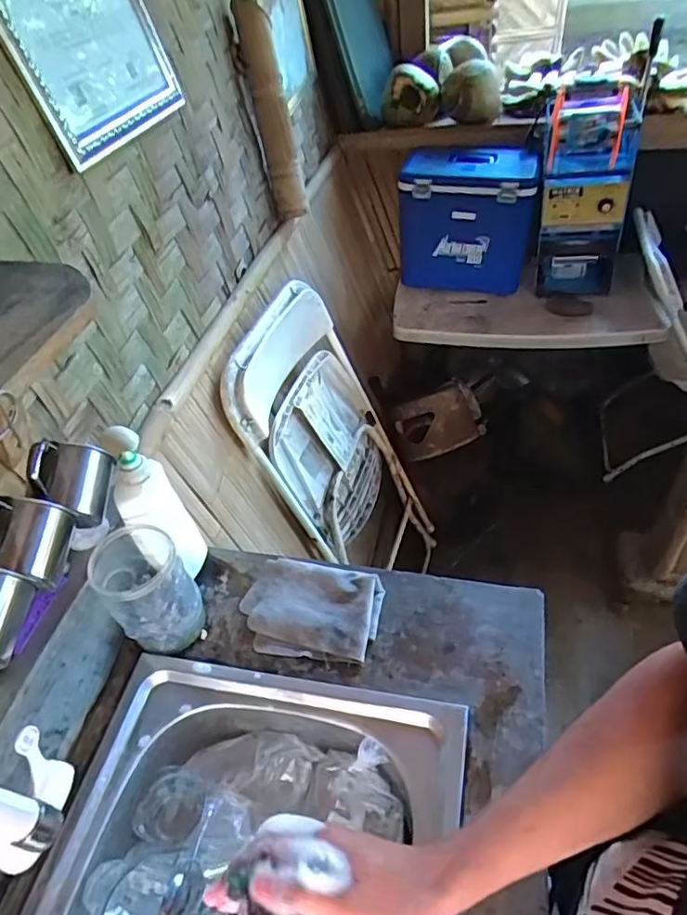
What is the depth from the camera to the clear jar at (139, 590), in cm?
72.2
